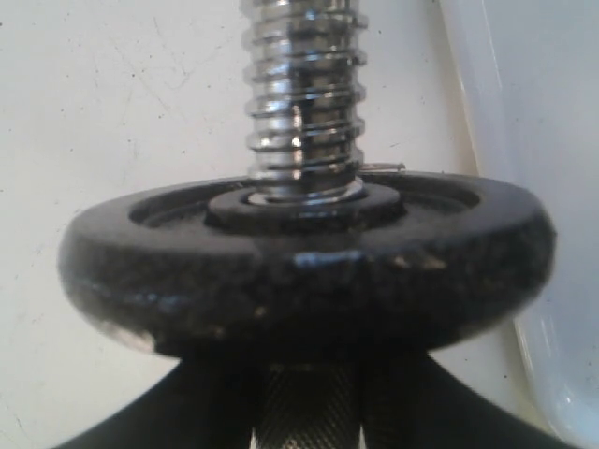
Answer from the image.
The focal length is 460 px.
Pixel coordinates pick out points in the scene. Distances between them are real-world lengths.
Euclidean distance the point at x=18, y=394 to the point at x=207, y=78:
0.134 m.
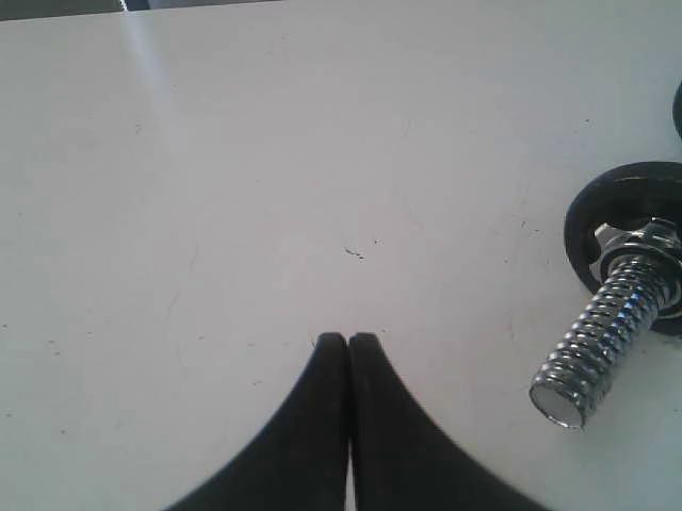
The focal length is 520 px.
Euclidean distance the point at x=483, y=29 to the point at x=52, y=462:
0.524 m.
